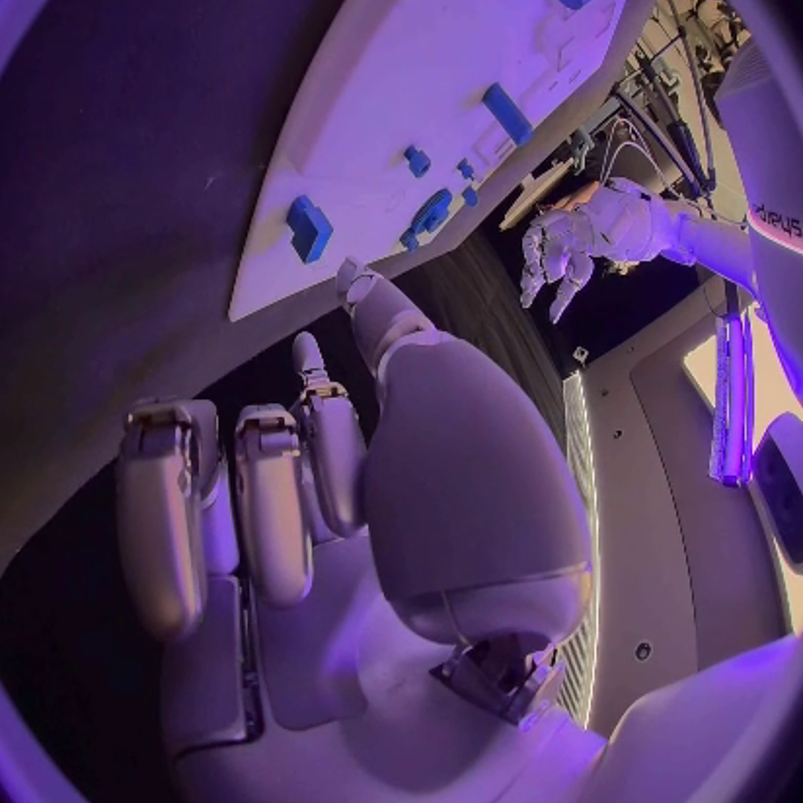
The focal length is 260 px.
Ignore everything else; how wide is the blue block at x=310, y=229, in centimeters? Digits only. 2
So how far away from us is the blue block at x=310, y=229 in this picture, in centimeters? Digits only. 13
